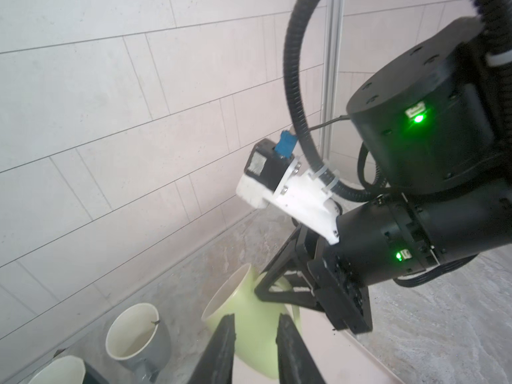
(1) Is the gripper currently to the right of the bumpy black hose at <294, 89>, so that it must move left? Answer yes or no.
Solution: No.
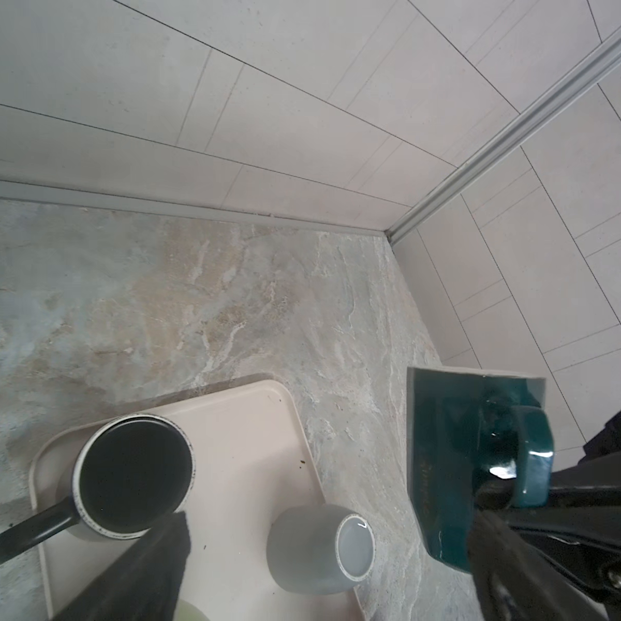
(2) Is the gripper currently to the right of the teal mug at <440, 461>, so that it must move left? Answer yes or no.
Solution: No.
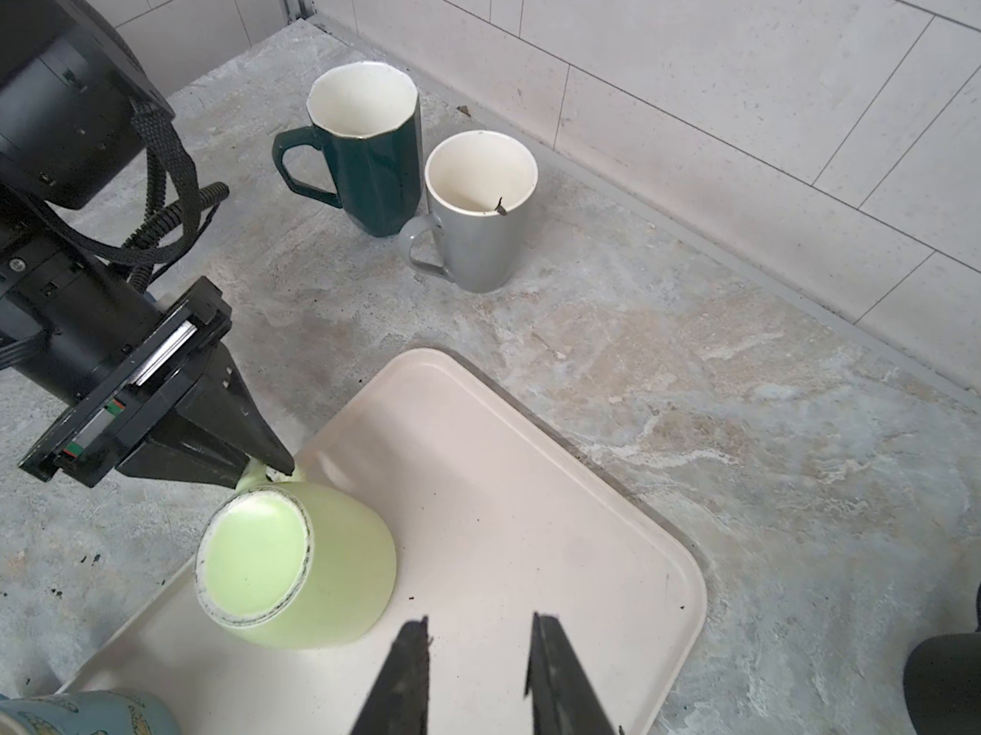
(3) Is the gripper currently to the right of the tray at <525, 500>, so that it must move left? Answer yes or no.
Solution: No.
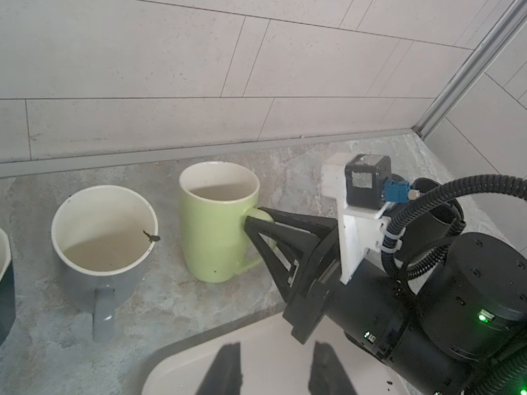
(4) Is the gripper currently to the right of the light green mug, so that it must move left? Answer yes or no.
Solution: Yes.
